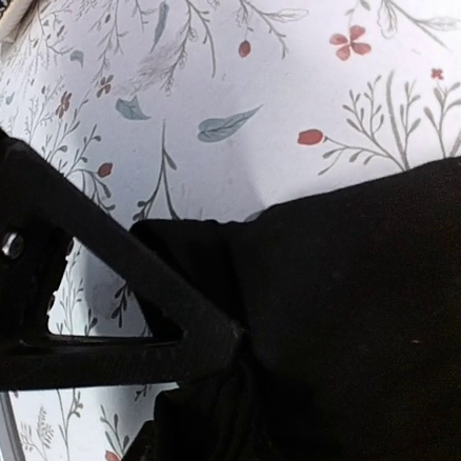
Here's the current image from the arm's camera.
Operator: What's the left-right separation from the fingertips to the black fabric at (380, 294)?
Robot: 43 millimeters right
